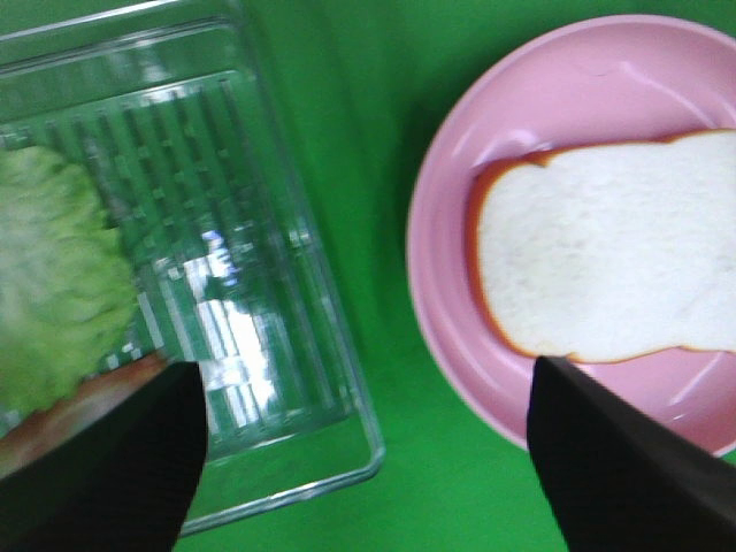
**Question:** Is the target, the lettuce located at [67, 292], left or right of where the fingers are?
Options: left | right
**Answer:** left

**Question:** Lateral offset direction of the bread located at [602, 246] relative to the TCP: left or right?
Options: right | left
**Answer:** right

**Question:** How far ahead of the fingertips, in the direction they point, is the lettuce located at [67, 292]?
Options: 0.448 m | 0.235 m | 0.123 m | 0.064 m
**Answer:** 0.123 m

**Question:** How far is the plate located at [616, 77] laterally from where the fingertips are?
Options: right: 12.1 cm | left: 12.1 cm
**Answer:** right: 12.1 cm

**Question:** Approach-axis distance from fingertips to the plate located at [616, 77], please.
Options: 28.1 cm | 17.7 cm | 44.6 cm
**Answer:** 17.7 cm

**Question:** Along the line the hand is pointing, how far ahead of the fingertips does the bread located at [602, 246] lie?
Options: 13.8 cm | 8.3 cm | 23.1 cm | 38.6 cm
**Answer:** 13.8 cm

